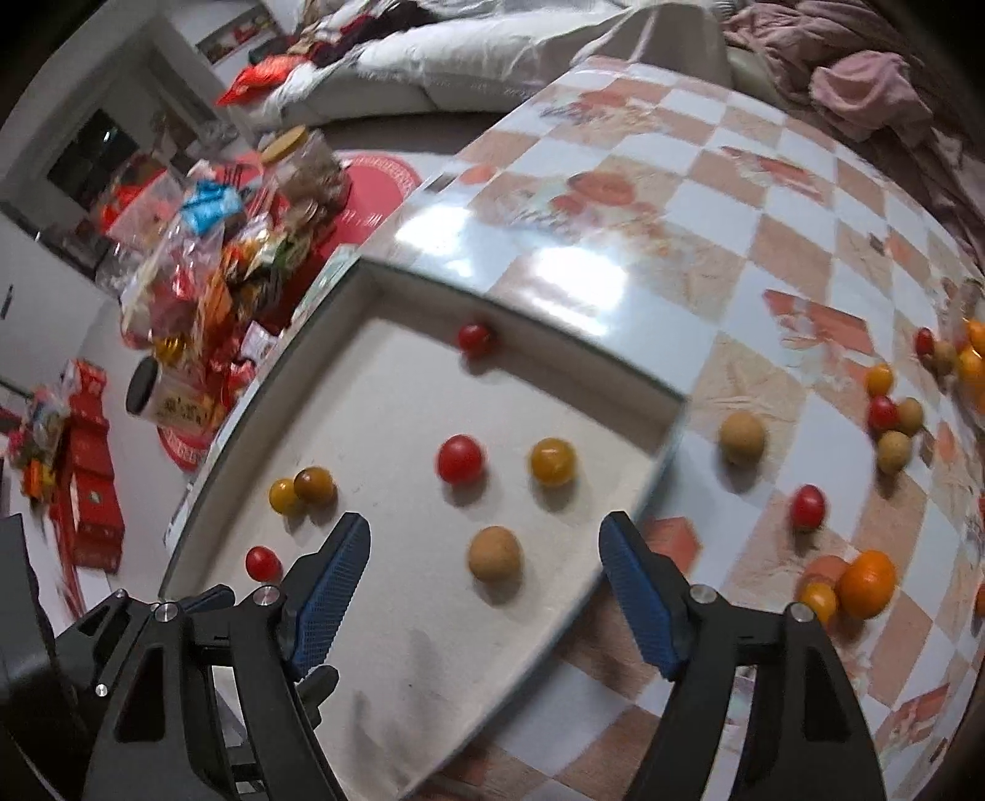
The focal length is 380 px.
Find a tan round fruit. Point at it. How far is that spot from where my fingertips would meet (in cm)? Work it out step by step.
Where the fingertips would meet: at (486, 525), depth ≈ 12.9 cm
Tan round fruit: at (494, 552), depth ≈ 15.2 cm
Forward = object depth - fingertip depth = 15.2 - 12.9 = 2.3 cm
Right of the fingertips ≈ 0.3 cm
Down from the fingertips ≈ 1.8 cm
Distance = sqrt(forward^2 + right^2 + down^2) = sqrt(2.3^2 + 0.3^2 + 1.8^2) = 2.9 cm
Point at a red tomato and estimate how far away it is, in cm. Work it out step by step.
Position in the image: (460, 457)
Edges: (460, 434), (460, 483)
Apparent span = 483 - 434 = 49 px
Real span ≈ 2.3 cm
Distance from the camera = focal length * real span / apparent span = 380 * 2.3 / 49 = 17.8 cm
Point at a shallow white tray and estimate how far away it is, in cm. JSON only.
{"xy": [370, 385], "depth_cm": 22.3}
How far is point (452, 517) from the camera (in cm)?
18.3
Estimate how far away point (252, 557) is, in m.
0.182
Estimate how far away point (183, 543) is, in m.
0.190
